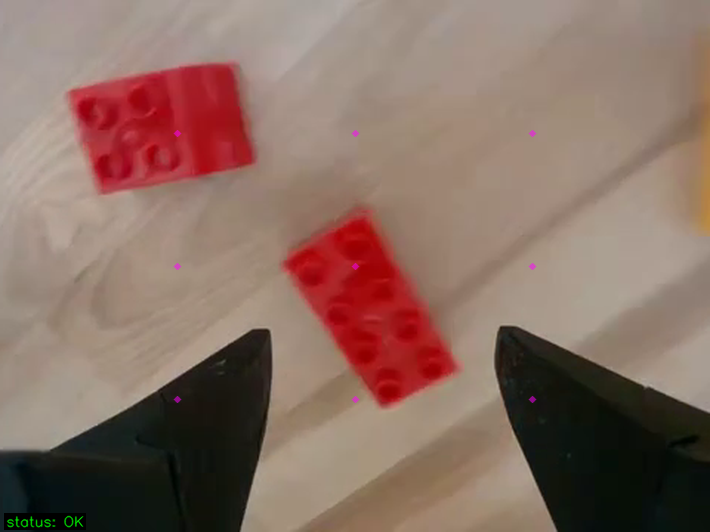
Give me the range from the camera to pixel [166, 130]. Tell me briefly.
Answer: Somewhere near 140 mm.
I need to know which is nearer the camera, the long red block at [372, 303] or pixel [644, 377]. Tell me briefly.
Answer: The long red block at [372, 303] is closer.
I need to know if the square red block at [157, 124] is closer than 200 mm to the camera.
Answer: Yep.
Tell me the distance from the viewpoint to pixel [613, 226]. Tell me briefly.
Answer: 174 mm from the camera.
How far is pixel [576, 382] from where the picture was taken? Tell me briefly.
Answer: 76 mm or so.
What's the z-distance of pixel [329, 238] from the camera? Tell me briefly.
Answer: 152 mm or so.
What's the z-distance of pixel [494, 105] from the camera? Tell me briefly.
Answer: It's roughly 160 mm from the lens.
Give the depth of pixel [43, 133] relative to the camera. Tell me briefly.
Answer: It's roughly 158 mm from the lens.
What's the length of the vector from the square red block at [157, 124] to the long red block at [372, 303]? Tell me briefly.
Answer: About 86 mm, straight-line.
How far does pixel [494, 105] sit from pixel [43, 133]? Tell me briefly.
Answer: They're about 152 mm apart.
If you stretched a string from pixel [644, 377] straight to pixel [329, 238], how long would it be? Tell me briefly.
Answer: Around 141 mm, point to point.
